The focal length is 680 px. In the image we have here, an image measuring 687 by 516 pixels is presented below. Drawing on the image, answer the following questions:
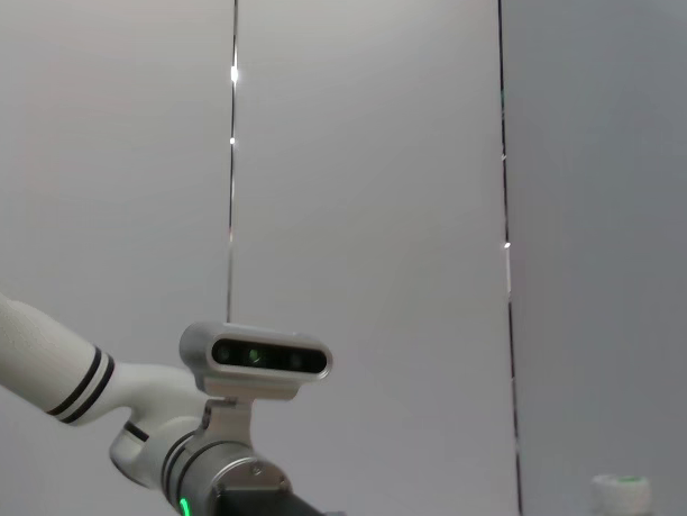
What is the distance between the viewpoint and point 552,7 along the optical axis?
0.933 meters

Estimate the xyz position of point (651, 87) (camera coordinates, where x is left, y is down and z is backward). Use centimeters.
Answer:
(-34.2, -18.9, -75.6)

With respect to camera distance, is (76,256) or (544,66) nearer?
(76,256)

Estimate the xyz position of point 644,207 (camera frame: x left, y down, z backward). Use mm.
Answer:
(-335, -56, -756)

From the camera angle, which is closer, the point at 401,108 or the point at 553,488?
the point at 553,488

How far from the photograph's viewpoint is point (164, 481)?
0.447 meters

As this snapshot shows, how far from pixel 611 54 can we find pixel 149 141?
1.901ft

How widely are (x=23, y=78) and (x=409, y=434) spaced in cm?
66.5

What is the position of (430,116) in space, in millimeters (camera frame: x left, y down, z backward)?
(-128, -208, -997)

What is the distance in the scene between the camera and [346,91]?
966mm

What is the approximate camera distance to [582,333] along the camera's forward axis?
33.18 inches

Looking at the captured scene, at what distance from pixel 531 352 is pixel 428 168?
298 mm

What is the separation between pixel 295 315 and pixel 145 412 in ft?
1.334

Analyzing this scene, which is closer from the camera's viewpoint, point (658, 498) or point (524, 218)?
point (658, 498)

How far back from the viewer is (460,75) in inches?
40.19

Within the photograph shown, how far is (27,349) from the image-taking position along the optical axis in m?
0.467

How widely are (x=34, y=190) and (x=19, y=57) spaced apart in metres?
0.166

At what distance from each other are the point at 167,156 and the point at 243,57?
6.88 inches

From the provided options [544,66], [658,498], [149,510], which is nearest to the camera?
[658,498]

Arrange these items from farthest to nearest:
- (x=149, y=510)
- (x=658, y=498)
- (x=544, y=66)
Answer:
(x=544, y=66)
(x=149, y=510)
(x=658, y=498)

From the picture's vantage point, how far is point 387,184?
96.2cm

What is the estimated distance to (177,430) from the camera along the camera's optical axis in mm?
476

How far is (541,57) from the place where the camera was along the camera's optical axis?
950 millimetres
